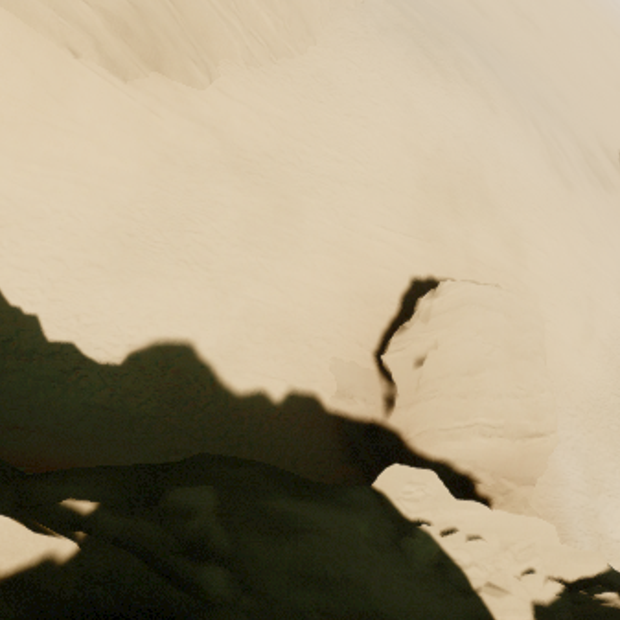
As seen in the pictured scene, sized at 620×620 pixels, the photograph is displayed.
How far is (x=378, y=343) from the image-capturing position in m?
27.4

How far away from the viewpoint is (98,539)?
806cm

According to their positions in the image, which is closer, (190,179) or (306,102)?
(190,179)

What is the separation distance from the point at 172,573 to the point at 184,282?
50.4ft

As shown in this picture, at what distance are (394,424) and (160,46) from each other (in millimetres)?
18382

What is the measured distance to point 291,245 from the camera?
26.6 m

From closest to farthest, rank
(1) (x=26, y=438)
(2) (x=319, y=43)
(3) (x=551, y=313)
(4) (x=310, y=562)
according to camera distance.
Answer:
1. (4) (x=310, y=562)
2. (1) (x=26, y=438)
3. (2) (x=319, y=43)
4. (3) (x=551, y=313)

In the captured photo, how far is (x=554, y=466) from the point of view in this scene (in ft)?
103

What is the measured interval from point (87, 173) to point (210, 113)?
6534mm

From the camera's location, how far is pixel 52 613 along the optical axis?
22.1 ft

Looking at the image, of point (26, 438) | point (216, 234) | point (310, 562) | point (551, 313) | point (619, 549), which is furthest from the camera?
point (551, 313)

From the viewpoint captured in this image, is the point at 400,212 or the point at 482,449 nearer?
the point at 482,449

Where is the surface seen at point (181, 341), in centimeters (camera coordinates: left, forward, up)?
(477, 2261, -124)

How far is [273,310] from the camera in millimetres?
25036

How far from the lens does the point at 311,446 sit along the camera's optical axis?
23.7 meters

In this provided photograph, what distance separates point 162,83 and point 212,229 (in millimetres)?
6571

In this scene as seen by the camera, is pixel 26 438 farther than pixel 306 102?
No

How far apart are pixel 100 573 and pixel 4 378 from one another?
13.1 meters

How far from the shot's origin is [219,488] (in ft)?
39.2

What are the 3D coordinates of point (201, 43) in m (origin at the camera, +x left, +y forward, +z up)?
(4.71, 27.38, 11.82)

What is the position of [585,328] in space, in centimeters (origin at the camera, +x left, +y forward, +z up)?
(-1955, 4015, -136)

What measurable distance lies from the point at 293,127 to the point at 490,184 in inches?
601

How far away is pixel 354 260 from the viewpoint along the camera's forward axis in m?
28.3
